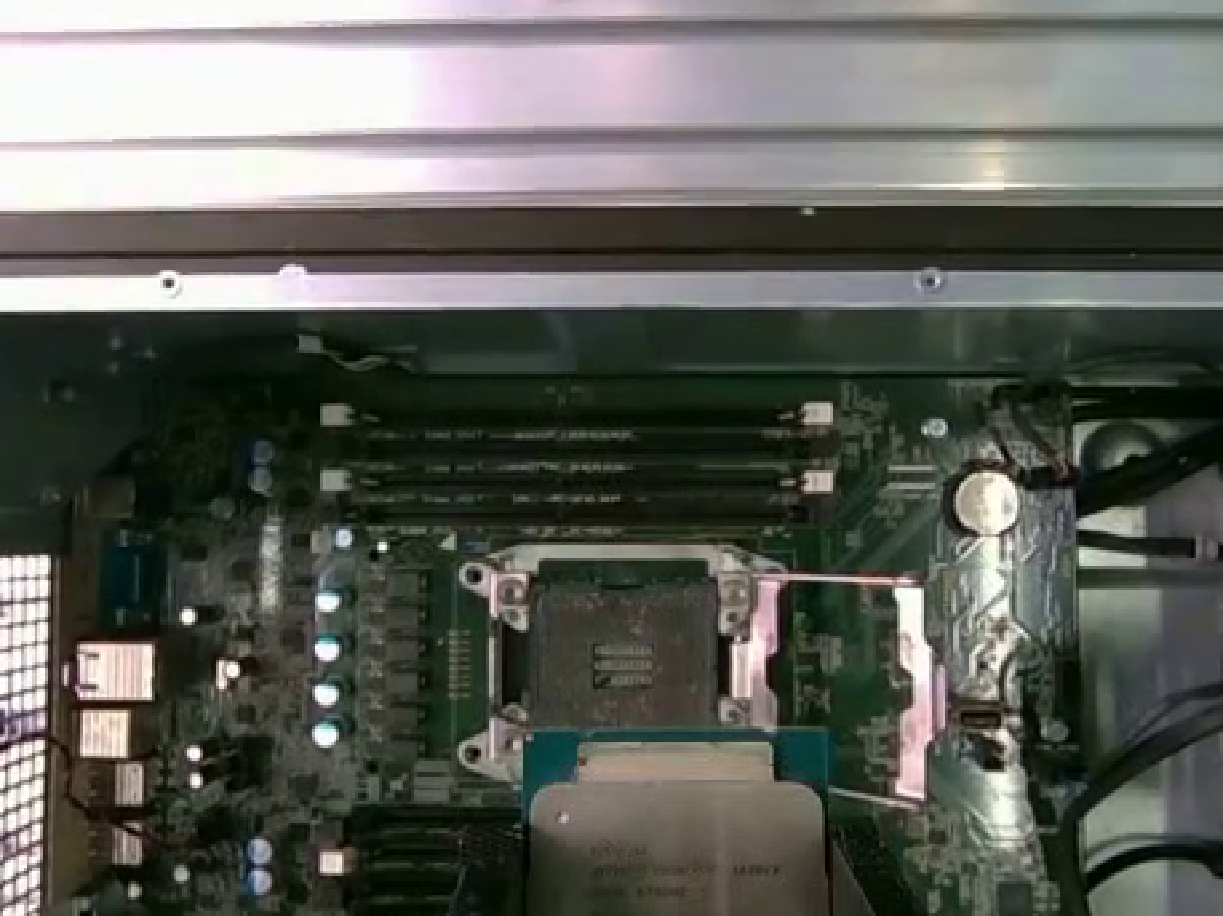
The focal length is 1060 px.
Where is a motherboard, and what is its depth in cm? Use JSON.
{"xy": [385, 572], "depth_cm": 33.6}
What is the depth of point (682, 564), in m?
0.333
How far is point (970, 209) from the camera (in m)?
0.189
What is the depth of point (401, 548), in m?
0.337
